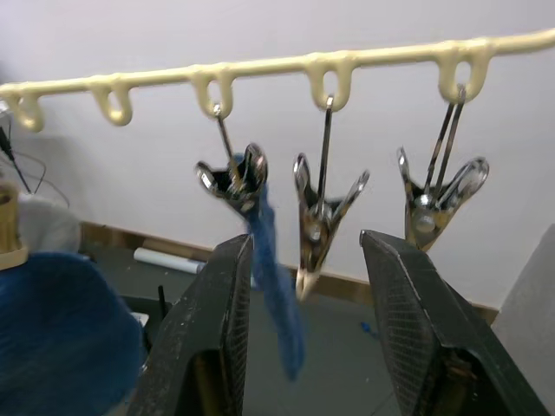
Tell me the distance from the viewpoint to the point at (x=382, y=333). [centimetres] 8.8 centimetres.
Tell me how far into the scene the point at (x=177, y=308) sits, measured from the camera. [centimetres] 6.9 centimetres.
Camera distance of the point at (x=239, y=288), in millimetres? 78 millimetres.
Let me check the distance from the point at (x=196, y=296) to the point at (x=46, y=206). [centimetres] 20.2 centimetres.
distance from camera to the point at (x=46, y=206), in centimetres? 22.0 centimetres.
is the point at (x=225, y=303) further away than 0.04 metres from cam Yes.
